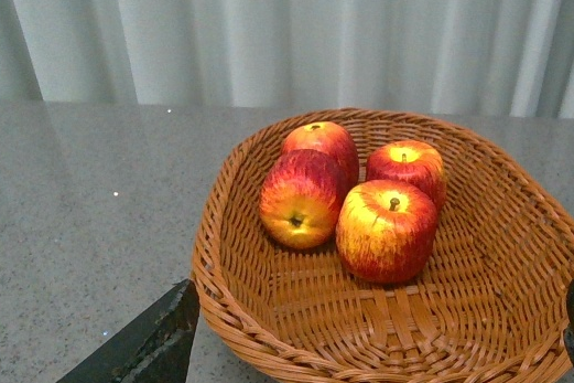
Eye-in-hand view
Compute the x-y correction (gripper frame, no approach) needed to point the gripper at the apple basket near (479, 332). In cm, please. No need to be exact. right 8 cm / down 14 cm
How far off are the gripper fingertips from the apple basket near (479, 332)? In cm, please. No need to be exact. approx. 20 cm
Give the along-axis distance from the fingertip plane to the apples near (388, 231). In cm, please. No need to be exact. approx. 15 cm
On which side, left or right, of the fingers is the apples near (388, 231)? right
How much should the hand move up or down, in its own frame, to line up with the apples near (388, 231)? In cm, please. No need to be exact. down 9 cm
